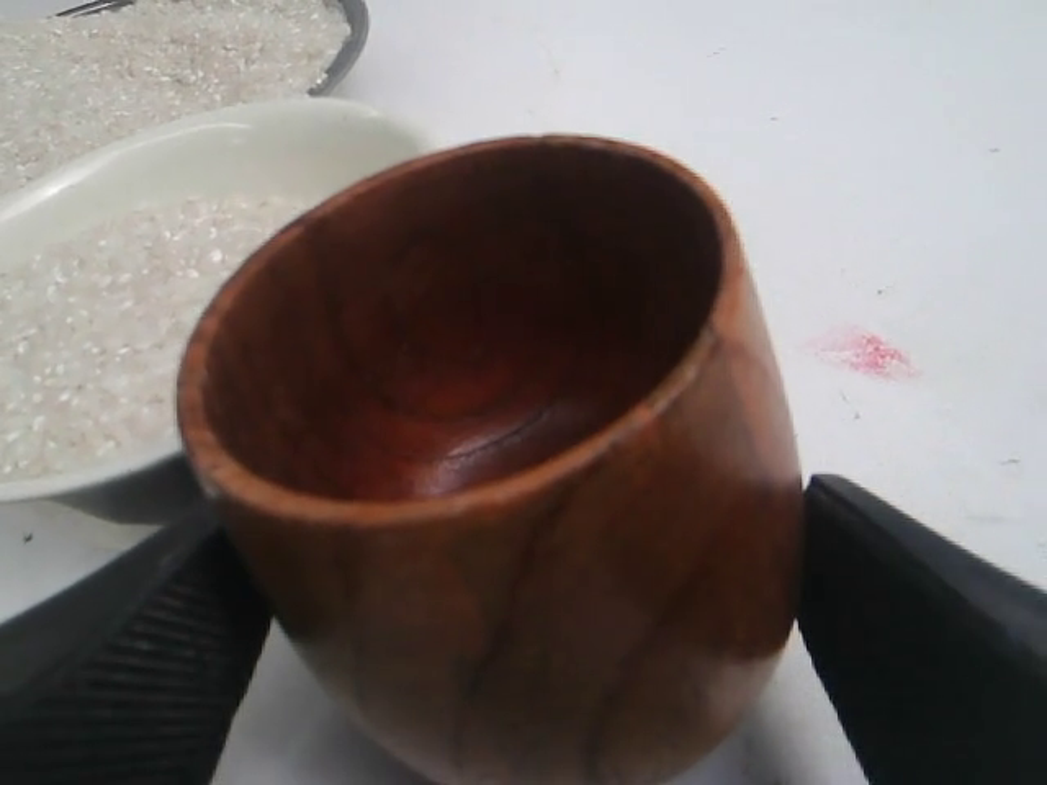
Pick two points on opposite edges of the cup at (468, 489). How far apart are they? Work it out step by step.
Actual size ≈ 6.1 cm
Opposite edges: (242, 555), (782, 399)
Apparent size = √((782 - 242)² + (555 - 399)²) = 562 px
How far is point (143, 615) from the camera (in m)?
0.084
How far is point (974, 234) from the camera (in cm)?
20.3
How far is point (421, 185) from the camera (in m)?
0.116
